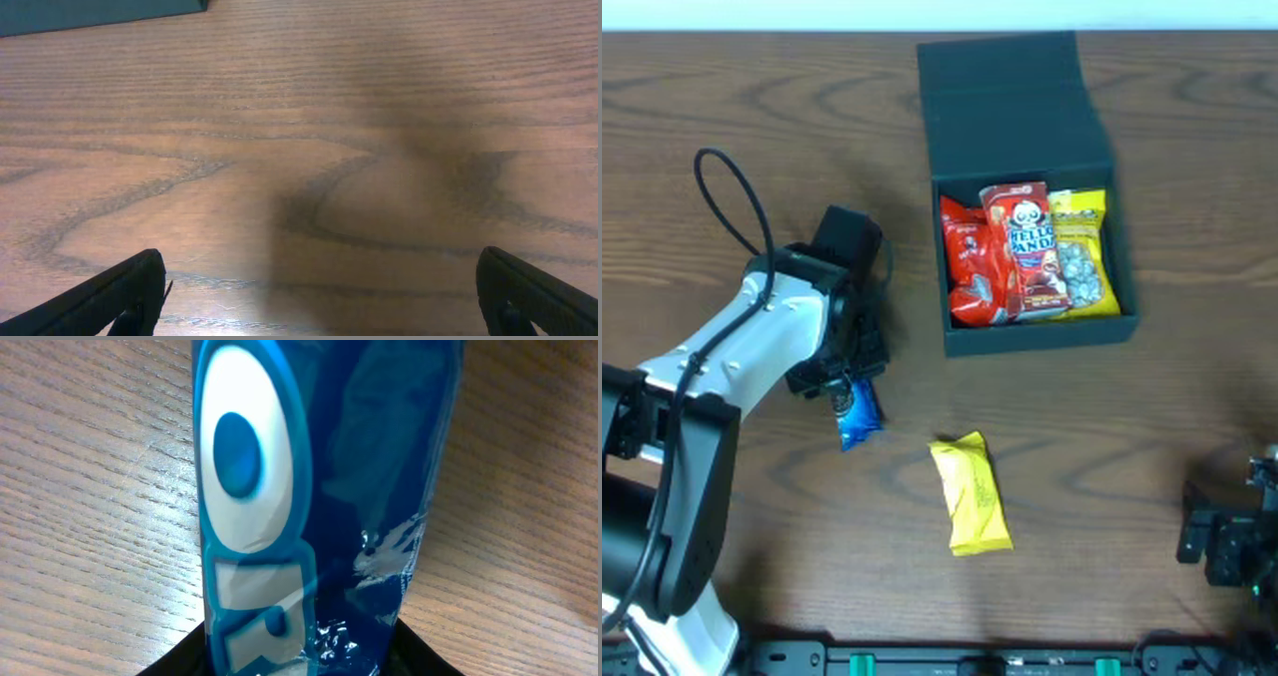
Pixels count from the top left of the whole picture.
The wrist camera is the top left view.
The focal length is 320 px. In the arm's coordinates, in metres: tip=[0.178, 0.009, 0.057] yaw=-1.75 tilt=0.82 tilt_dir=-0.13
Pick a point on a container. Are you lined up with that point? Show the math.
Container: pixel (101, 2)
Spot straight below the gripper: (322, 280)
Error right in the picture ~ -0.140 m
Error up in the picture ~ 0.163 m
Picture right, in the arm's axes = (cos(yaw), sin(yaw)) = (cos(-1.75), sin(-1.75)) = (-0.178, -0.984)
Picture up, in the arm's axes = (-sin(yaw), cos(yaw)) = (0.984, -0.178)
Move = error right * picture right + error up * picture up = -0.140 * (-0.178, -0.984) + 0.163 * (0.984, -0.178) = (0.185, 0.109) m
Goal = tip + move = (0.178, 0.009) + (0.185, 0.109) = (0.363, 0.118) m
Length of the move = sqrt(0.185**2 + 0.109**2) = 0.215 m
Lined up (within 0.02 m)? 0.215 >= 0.02, so no
